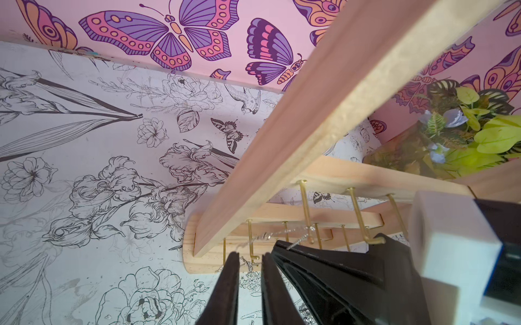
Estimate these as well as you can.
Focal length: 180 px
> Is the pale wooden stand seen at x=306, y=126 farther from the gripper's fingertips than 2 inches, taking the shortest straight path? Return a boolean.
true
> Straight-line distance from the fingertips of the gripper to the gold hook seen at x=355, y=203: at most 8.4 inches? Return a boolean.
true
